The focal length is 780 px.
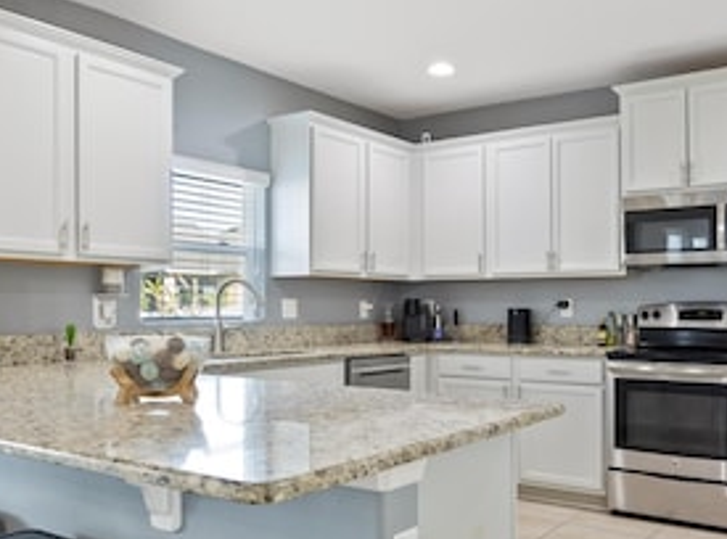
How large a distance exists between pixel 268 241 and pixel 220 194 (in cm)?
45

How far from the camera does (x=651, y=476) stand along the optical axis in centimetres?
432

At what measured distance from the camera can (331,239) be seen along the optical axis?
483cm

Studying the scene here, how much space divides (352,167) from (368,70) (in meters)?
0.61

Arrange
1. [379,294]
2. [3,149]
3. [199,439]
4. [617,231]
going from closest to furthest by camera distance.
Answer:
1. [199,439]
2. [3,149]
3. [617,231]
4. [379,294]

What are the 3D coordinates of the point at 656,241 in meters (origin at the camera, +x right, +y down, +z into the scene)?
(1.68, -0.15, 4.67)

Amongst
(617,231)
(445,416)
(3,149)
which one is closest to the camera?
(445,416)

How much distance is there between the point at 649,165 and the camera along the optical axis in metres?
4.65

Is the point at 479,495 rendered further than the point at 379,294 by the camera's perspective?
No

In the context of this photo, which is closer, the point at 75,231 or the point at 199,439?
the point at 199,439

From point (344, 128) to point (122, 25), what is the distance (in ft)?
5.05

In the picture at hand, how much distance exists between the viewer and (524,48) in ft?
14.6

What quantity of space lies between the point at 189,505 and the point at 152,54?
118 inches

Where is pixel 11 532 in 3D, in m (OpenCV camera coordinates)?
(-0.94, 0.70, 1.97)

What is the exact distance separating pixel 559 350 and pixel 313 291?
62.7 inches

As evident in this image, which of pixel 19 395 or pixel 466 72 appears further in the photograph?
pixel 466 72

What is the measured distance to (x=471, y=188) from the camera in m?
5.37

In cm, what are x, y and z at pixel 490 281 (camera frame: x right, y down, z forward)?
(88, 10, 562)

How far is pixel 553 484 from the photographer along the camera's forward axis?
467cm

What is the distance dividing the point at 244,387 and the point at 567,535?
2384mm

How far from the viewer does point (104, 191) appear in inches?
134

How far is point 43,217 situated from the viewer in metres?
3.13

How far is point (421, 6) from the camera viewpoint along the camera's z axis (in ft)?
12.5
